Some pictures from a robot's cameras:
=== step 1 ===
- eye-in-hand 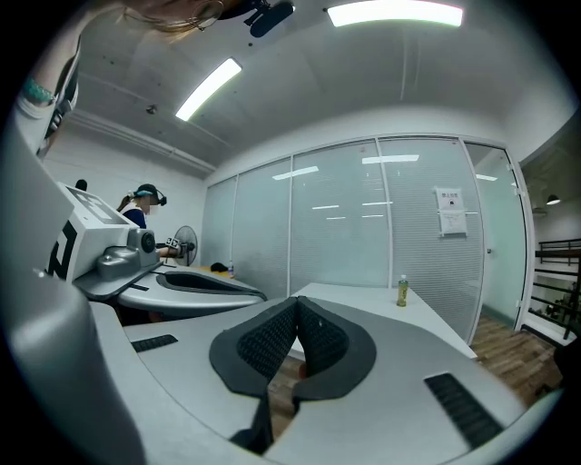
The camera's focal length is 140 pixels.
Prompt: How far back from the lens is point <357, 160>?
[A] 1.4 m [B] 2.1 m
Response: [A]

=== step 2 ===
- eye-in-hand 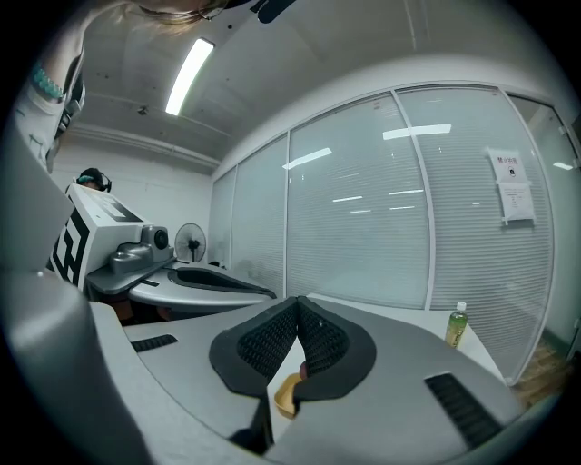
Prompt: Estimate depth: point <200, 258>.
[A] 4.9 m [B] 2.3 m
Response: [B]

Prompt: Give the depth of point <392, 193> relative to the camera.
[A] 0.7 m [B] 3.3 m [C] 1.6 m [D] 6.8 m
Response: [A]

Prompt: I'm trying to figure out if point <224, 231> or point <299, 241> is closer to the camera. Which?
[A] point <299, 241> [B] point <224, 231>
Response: [A]

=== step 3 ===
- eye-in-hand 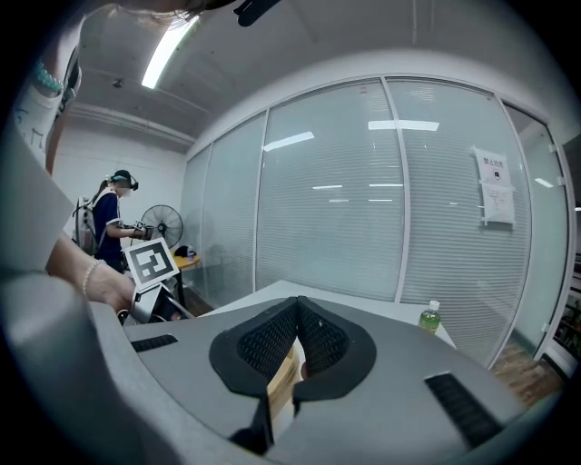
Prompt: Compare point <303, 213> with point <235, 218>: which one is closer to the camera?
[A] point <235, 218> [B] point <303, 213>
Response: [B]

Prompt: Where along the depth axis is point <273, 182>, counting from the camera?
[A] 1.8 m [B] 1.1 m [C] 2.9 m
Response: [B]

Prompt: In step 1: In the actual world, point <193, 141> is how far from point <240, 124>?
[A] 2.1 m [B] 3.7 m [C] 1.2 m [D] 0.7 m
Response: [C]

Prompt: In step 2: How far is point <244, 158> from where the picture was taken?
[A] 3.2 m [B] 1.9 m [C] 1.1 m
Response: [B]

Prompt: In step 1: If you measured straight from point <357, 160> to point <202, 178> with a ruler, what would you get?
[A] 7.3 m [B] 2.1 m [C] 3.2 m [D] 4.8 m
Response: [C]

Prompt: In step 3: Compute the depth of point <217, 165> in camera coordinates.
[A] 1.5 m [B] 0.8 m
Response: [A]

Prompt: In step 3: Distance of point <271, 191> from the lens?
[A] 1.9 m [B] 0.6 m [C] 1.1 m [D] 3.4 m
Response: [C]

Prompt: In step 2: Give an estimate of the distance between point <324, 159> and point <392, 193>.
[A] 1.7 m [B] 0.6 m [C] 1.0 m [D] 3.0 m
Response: [B]

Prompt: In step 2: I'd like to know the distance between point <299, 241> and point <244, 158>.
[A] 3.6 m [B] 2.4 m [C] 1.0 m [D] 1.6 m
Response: [D]

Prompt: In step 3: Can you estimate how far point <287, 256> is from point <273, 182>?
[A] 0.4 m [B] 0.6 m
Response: [B]

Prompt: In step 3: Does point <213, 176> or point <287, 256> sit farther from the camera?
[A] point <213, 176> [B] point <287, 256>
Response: [A]

